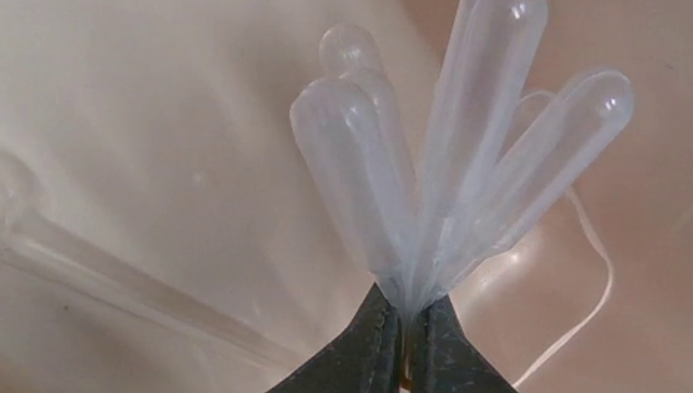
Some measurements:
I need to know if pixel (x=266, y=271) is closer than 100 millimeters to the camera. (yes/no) No
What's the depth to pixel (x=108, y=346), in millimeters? 221 millimeters
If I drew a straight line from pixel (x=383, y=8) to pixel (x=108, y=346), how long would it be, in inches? 5.6 inches
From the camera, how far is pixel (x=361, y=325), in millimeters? 112 millimeters
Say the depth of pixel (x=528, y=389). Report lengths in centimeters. 24.0 centimeters
